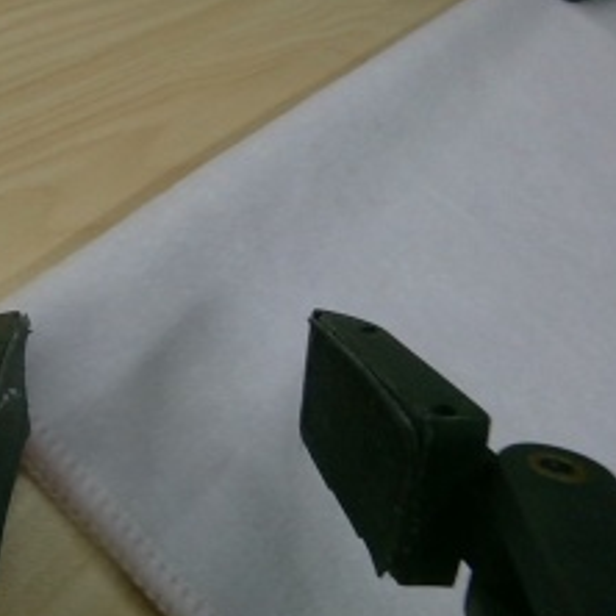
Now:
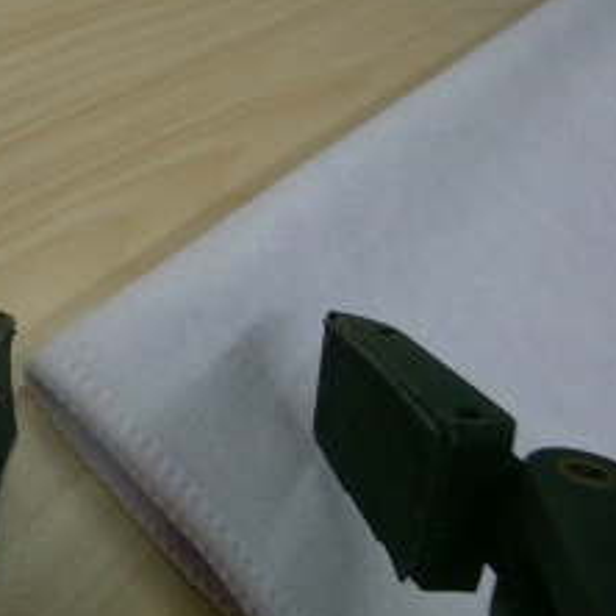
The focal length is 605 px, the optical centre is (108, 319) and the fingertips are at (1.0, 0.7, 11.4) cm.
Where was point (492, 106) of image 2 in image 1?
[404, 99]
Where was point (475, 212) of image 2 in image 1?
[383, 199]
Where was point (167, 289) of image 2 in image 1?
[78, 280]
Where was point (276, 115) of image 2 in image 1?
[202, 94]
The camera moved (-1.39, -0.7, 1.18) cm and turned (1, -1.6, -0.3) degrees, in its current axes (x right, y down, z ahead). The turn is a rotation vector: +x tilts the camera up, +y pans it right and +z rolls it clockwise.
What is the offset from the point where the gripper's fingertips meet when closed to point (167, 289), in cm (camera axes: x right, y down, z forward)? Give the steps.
Match in image 1: (78, 280)
Lens distortion: small
Without the rotation = (78, 280) rotated by (-1, 1.6, 0.3) degrees = (95, 291)
Parallax in x = 95 − 167 = -72 px
Pixels from centre = 95 − 108 = -13 px
Depth = (focal length × move right − pixels from centre × move ahead) ÷ parallax = (605 × (-1.39) − (-13) × 1.18) ÷ (-72) = (-840.95 − (-15.34)) ÷ (-72) = -825.61 ÷ (-72) = 11.5 cm
Right of the camera = (x − centre x) × depth ÷ focal length = (167 − 108) × 11.5 ÷ 605 = 1.1 cm
Down from the camera = (y − centre y) × depth ÷ focal length = (289 − 319) × 11.5 ÷ 605 = -0.6 cm
From the fingertips = (right, down, depth) − fingertips = (1.1, -0.6, 11.5) − (1.0, 0.7, 11.4) = (0.1, -1.3, 0.1) cm
Is that point where the fingertips would close? maybe
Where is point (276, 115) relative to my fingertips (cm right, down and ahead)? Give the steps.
Match in image 1: (202, 94)
Lens distortion: small
Without the rotation = (202, 94) rotated by (-1, 1.6, 0.3) degrees = (220, 105)
Parallax in x = 220 − 276 = -56 px
Pixels from centre = 220 − 108 = 112 px
Depth = (focal length × move right − pixels from centre × move ahead) ÷ parallax = (605 × (-1.39) − 112 × 1.18) ÷ (-56) = (-840.95 − 132.16) ÷ (-56) = -973.11 ÷ (-56) = 17.4 cm
Right of the camera = (x − centre x) × depth ÷ focal length = (276 − 108) × 17.4 ÷ 605 = 4.8 cm
Down from the camera = (y − centre y) × depth ÷ focal length = (115 − 319) × 17.4 ÷ 605 = -5.9 cm
From the fingertips = (right, down, depth) − fingertips = (4.8, -5.9, 17.4) − (1.0, 0.7, 11.4) = (3.8, -6.6, 6.0) cm
Is that point where the fingertips would close? no
